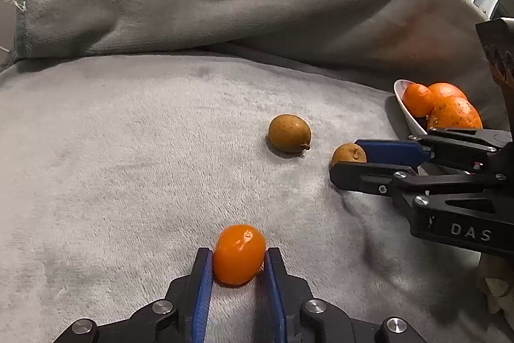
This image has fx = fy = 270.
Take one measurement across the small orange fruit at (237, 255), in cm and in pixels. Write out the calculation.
Actual size ~ 3.0 cm
Edges: (231, 287), (245, 224)
Size in the image = sqrt((245 - 231)**2 + (287 - 224)**2) = 65 px
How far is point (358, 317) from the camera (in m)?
0.12
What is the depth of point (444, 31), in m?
0.23
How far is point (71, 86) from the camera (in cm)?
18.2
